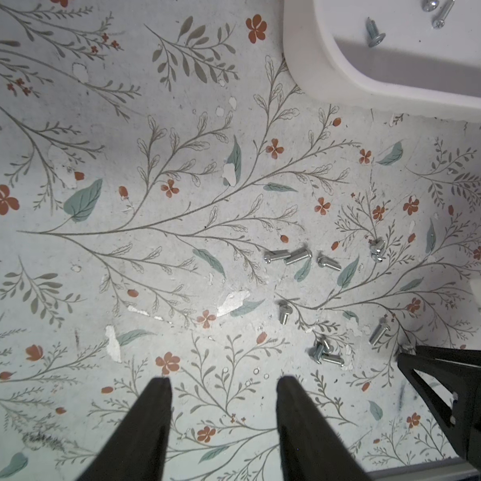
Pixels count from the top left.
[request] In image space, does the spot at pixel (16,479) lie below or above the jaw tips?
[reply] Below.
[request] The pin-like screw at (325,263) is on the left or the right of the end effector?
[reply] Right.
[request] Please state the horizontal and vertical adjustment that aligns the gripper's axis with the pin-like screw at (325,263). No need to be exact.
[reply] Right by 8 cm and down by 3 cm.
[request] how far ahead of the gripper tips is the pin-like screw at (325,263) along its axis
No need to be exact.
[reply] 13 cm.
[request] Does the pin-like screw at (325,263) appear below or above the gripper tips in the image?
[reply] Above.
